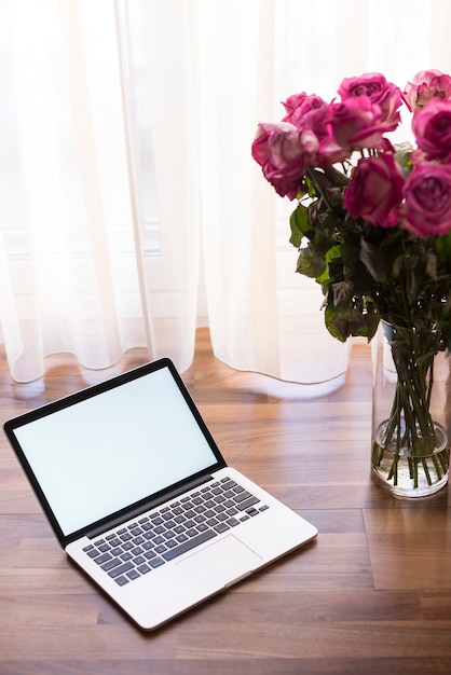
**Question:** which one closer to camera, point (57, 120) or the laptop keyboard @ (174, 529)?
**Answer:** The laptop keyboard @ (174, 529)

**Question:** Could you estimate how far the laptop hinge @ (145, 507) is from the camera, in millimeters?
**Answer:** 2119 mm

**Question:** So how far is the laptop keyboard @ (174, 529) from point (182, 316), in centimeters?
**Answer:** 63.6 cm

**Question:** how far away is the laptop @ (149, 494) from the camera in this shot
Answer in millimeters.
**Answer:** 2135 mm

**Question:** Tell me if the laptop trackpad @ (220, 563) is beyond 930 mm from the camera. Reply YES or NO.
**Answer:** YES

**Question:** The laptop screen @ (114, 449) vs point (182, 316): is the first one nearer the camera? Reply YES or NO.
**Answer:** YES

